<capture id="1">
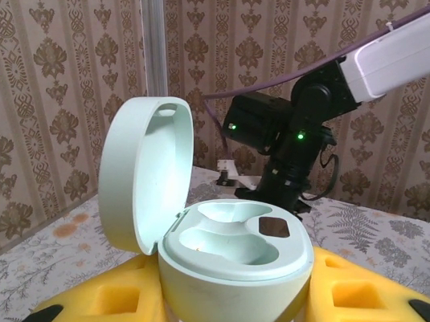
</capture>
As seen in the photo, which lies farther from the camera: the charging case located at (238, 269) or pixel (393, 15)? pixel (393, 15)
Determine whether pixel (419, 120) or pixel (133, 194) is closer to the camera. pixel (133, 194)
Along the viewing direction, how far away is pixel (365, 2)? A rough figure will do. approximately 58 centimetres
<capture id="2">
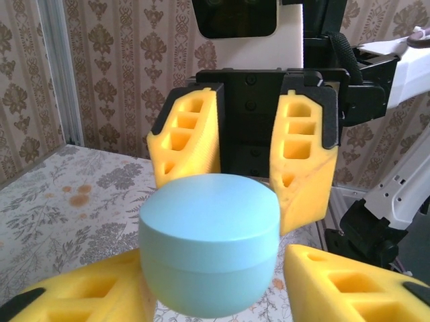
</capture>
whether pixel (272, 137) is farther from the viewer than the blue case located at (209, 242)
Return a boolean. true
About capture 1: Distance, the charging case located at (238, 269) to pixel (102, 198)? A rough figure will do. approximately 3 centimetres
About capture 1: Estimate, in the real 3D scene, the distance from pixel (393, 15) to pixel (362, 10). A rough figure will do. approximately 6 centimetres
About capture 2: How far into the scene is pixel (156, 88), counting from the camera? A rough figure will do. approximately 71 centimetres
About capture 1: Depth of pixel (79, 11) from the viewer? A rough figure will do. approximately 62 centimetres
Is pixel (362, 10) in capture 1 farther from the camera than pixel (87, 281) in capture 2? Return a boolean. true
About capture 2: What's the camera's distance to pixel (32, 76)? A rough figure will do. approximately 64 centimetres
